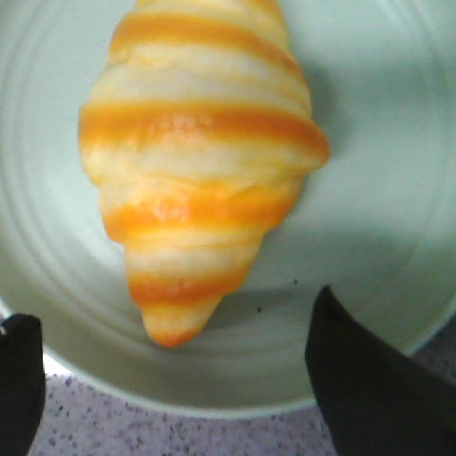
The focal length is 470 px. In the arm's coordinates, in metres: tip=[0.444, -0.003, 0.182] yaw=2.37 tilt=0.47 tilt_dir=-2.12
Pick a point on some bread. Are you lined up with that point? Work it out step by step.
Bread: pixel (200, 140)
Spot straight below the gripper: (187, 325)
Offset right in the picture ≈ 0.008 m
Offset up in the picture ≈ 0.055 m
Picture right, in the arm's axes = (cos(yaw), sin(yaw)) = (cos(2.37), sin(2.37)) = (-0.717, 0.697)
Picture up, in the arm's axes = (-sin(yaw), cos(yaw)) = (-0.697, -0.717)
Move = offset right · picture right + offset up · picture up = 0.008 · (-0.717, 0.697) + 0.055 · (-0.697, -0.717) = (-0.044, -0.034) m
Target = tip + move = (0.444, -0.003) + (-0.044, -0.034) = (0.400, -0.037) m
Length of the move = √((-0.044)² + (-0.034)²) = 0.056 m
Lined up (within 0.02 m)? 0.056 ≥ 0.02, so no
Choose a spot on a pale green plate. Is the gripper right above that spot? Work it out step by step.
Pale green plate: pixel (378, 227)
Spot straight below the gripper: (187, 325)
Offset right in the picture ≈ 0.069 m
Offset up in the picture ≈ 0.032 m
Picture right, in the arm's axes = (cos(yaw), sin(yaw)) = (cos(2.37), sin(2.37)) = (-0.717, 0.697)
Picture up, in the arm's axes = (-sin(yaw), cos(yaw)) = (-0.697, -0.717)
Move = offset right · picture right + offset up · picture up = 0.069 · (-0.717, 0.697) + 0.032 · (-0.697, -0.717) = (-0.072, 0.025) m
Target = tip + move = (0.444, -0.003) + (-0.072, 0.025) = (0.372, 0.022) m
Length of the move = √((-0.072)² + 0.025²) = 0.076 m
Lined up (within 0.02 m)? 0.076 ≥ 0.02, so no
